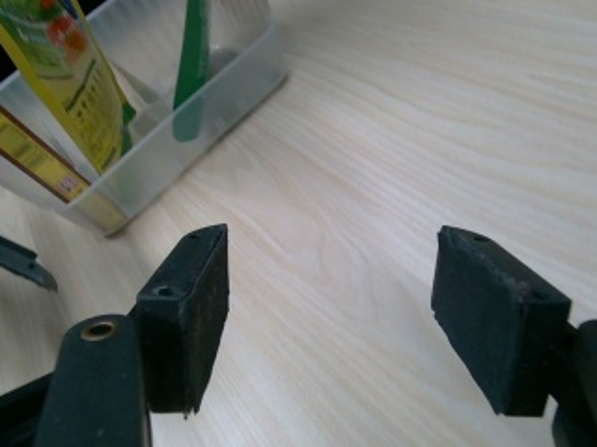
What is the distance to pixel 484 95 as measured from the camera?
0.875 feet

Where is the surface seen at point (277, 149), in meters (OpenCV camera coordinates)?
(-0.016, -0.056, 0.309)

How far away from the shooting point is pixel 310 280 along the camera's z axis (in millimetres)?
237

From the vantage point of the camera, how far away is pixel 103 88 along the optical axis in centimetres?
31.2

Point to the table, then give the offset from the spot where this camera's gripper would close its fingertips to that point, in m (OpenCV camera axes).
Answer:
(476, 121), offset (0.105, -0.073, 0.144)

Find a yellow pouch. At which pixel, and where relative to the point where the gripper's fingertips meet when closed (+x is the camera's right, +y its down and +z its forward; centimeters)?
[56,66], offset (-16.0, -10.8, 13.9)

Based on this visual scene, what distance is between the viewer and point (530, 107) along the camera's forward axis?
248 millimetres

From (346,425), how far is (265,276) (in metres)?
0.097

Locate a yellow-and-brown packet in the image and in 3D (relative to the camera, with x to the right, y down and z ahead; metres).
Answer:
[10, 140], at (-0.178, -0.051, 0.246)

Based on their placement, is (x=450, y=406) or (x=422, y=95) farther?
(x=422, y=95)

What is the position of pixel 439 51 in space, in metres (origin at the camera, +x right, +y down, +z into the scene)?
(0.106, -0.130, 0.305)

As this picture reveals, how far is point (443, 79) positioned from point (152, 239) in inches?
9.55

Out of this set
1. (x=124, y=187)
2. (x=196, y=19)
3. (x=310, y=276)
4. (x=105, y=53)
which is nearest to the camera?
(x=310, y=276)

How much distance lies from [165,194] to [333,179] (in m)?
0.142

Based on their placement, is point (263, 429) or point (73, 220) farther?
point (73, 220)

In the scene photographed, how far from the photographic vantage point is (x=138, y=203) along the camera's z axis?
0.314 metres

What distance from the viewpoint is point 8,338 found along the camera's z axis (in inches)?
11.75

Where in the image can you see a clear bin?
[206, 101]

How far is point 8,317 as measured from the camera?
0.311 meters

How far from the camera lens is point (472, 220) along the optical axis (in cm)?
22.2

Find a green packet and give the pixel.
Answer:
(194, 66)
